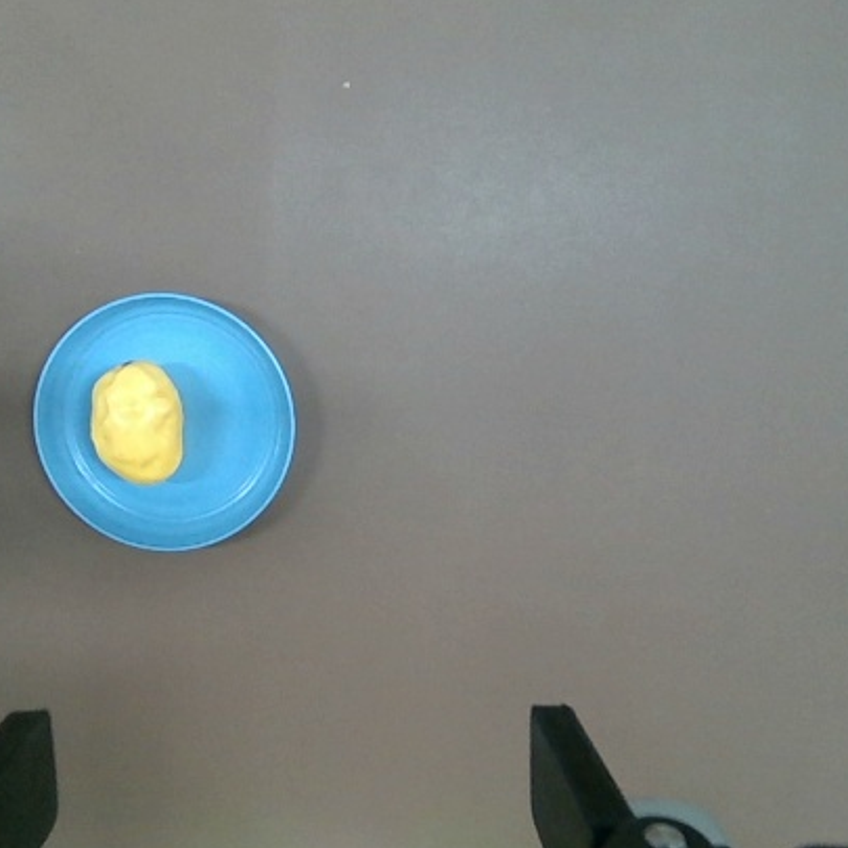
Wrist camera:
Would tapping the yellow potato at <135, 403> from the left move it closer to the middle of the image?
Yes

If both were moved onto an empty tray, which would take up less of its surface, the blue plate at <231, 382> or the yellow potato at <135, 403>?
The yellow potato

